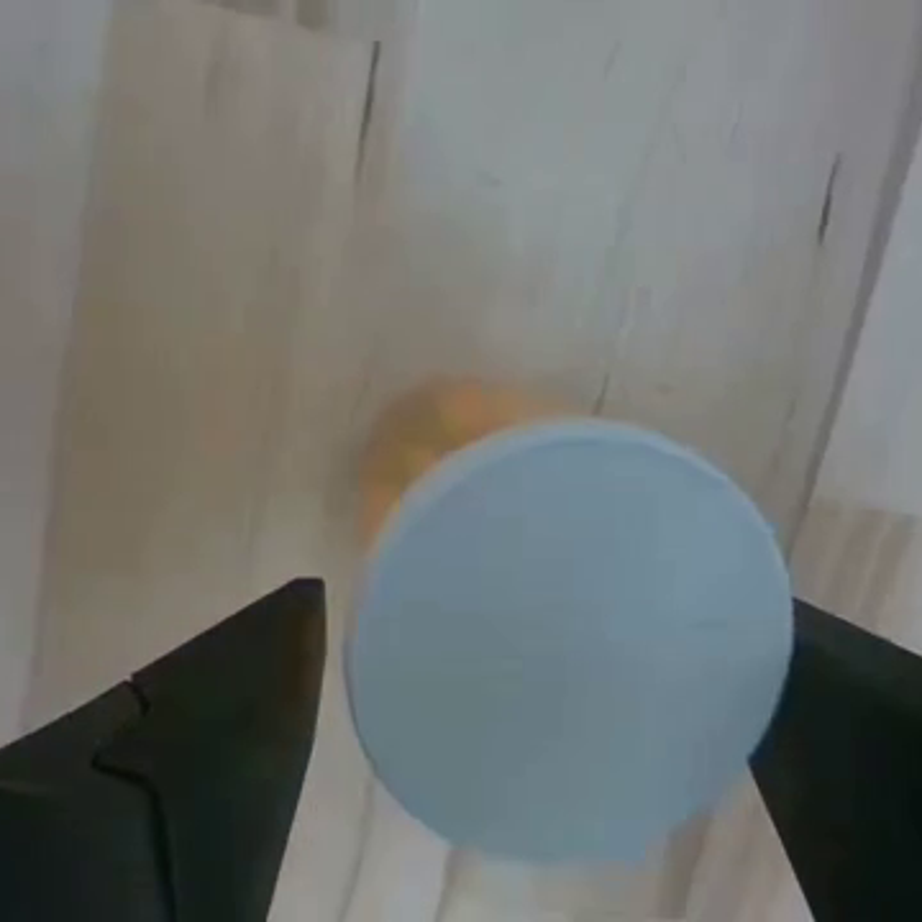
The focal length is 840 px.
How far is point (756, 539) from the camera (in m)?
0.081
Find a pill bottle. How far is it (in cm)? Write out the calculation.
Position in the image: (569, 636)
Opposite edges: (529, 858), (596, 420)
Apparent span = √((596 - 529)² + (858 - 420)²) = 443 px
Actual span ≈ 4.5 cm
Depth = focal length · actual span / apparent span = 840 · 4.5 / 443 = 8.5 cm
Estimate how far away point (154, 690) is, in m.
0.072
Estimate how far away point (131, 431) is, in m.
0.134
